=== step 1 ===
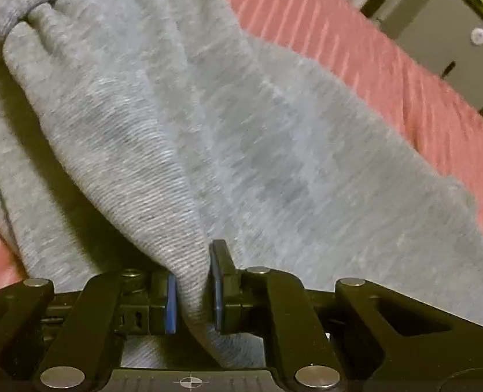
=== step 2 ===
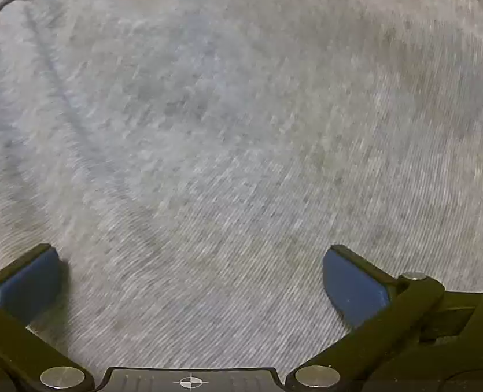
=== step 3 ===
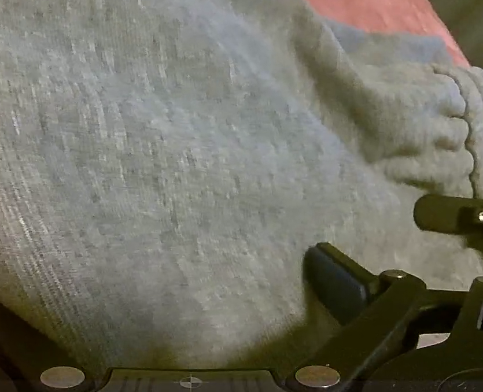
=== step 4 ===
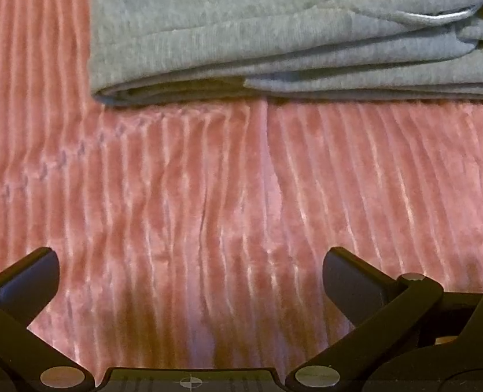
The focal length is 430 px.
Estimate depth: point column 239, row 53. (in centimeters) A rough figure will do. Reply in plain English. Roughly 21 cm.
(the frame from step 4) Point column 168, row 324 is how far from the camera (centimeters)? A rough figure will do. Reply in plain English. Roughly 23 cm.
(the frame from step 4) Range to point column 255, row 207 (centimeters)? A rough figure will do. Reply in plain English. 24 cm, roughly.
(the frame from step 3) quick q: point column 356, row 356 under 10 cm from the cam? yes
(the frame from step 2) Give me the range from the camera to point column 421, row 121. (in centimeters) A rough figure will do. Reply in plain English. It's about 17 cm away.
